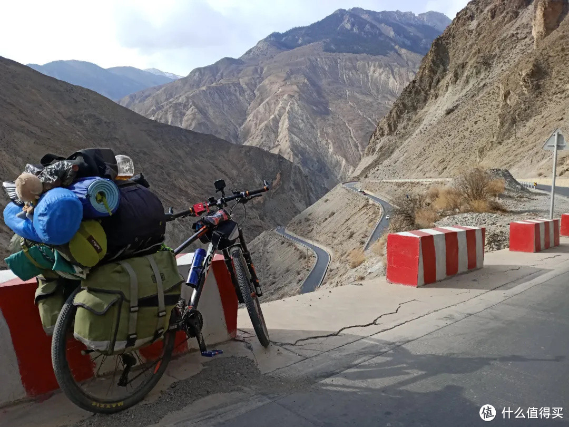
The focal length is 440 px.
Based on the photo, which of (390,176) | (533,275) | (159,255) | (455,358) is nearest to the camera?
(159,255)

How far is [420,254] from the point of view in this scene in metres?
6.73

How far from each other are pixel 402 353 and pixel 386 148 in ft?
227

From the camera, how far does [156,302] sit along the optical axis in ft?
9.46

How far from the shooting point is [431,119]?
210 feet

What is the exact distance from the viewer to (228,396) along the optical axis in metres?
3.23

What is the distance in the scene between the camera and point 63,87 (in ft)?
178

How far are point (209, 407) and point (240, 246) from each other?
139cm

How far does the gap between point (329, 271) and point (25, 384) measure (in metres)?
22.8

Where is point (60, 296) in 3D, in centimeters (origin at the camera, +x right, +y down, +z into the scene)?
(-154, 57, 300)

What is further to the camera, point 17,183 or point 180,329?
point 180,329

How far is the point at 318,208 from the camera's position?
45.4m

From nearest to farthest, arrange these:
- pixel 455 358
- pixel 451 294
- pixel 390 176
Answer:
pixel 455 358, pixel 451 294, pixel 390 176

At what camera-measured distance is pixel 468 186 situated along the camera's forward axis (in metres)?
16.2

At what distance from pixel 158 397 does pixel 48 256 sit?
126cm

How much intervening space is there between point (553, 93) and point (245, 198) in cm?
5343

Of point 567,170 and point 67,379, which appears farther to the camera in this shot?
point 567,170

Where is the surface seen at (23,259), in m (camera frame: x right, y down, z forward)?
(-1.71, 0.30, 2.86)

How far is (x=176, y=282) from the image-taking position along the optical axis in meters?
3.03

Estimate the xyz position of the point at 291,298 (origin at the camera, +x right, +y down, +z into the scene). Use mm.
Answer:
(94, 1204, 6227)

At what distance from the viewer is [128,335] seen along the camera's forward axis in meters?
2.77

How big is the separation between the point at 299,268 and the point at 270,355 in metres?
27.6
